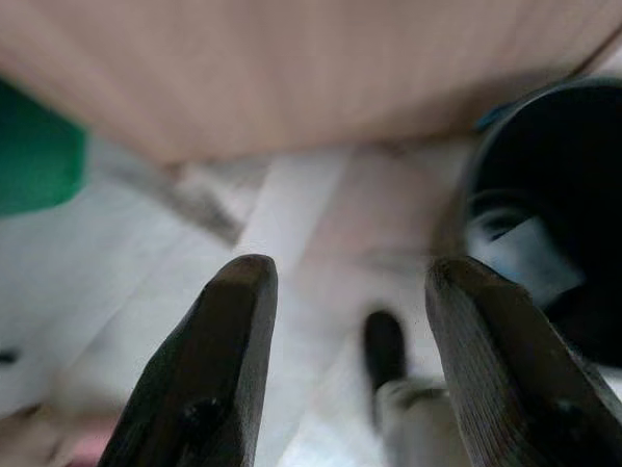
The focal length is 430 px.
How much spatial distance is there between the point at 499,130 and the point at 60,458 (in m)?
0.674

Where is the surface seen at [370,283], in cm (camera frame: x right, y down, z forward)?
(9.7, 8.1, 68.0)

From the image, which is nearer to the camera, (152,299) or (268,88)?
(268,88)

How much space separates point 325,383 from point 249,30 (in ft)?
1.666

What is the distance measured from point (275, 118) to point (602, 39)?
13.92 inches

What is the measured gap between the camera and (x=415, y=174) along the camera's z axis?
72.8 centimetres

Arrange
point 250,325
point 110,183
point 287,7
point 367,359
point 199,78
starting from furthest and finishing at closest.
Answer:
point 110,183, point 367,359, point 199,78, point 287,7, point 250,325

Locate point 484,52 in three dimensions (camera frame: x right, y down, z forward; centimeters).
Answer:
(17.1, -17.9, 41.3)

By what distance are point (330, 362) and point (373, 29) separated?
481 mm

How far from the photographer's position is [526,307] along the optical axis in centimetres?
7.0

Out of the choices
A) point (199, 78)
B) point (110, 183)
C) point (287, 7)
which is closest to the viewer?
point (287, 7)

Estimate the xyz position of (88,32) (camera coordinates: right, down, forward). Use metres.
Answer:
(-0.172, -0.155, 0.330)

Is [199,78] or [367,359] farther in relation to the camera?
[367,359]

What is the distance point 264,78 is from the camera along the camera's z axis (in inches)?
16.75

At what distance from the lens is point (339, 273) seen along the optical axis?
0.687 meters

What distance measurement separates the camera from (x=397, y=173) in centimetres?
72.7

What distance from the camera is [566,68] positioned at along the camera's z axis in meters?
0.457

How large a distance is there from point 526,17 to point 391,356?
0.461 m

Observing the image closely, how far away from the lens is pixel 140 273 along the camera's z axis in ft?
2.408

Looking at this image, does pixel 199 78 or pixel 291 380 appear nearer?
pixel 199 78

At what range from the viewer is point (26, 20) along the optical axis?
30.9cm

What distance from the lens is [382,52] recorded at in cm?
39.7

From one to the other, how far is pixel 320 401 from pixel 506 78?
513 mm
